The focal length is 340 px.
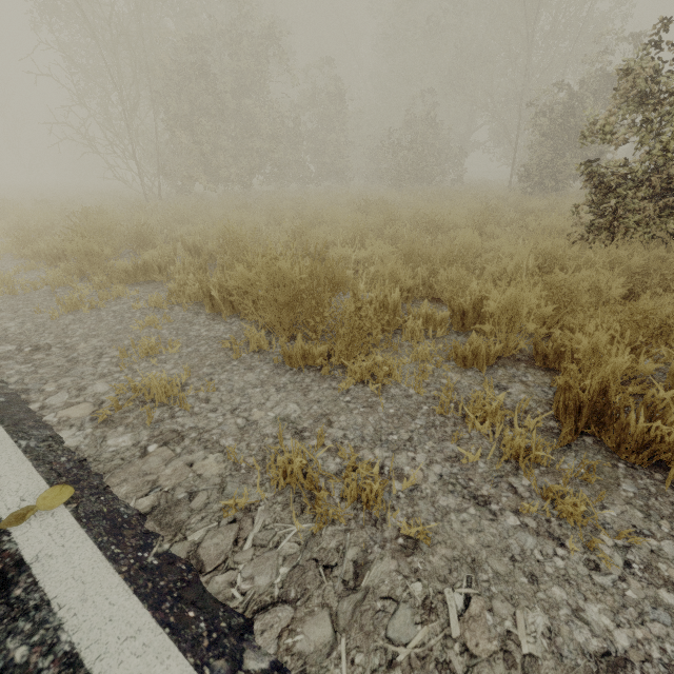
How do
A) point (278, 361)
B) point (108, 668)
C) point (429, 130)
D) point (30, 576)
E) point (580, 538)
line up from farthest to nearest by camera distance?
point (429, 130)
point (278, 361)
point (580, 538)
point (30, 576)
point (108, 668)

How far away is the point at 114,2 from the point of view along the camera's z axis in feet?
32.0

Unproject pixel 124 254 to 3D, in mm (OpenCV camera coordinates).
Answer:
(-3955, -1541, 6281)

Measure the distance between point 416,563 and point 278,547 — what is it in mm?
542

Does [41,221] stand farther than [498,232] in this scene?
Yes

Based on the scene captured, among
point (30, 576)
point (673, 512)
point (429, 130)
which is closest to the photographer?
point (30, 576)

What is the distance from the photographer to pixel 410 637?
3.50 feet

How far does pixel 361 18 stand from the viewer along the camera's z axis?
96.0ft

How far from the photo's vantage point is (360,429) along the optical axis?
6.48ft

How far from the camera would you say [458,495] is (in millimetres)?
1566

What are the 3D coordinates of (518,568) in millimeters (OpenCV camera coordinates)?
(690, 878, 1279)

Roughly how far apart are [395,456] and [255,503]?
74 centimetres

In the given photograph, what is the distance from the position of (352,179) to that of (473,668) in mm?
21504

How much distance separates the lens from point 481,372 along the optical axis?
2.50m

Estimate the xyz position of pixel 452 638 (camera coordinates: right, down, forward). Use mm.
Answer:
(370, 969, 1082)

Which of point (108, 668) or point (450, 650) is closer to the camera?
point (108, 668)

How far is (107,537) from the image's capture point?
4.19 feet

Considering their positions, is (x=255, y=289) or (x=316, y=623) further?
(x=255, y=289)

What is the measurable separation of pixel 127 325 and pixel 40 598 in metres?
2.72

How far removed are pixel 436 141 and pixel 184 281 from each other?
18.5 m

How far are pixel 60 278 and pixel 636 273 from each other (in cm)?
714

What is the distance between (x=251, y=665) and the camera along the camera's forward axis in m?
0.98

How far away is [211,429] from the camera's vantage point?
199 centimetres
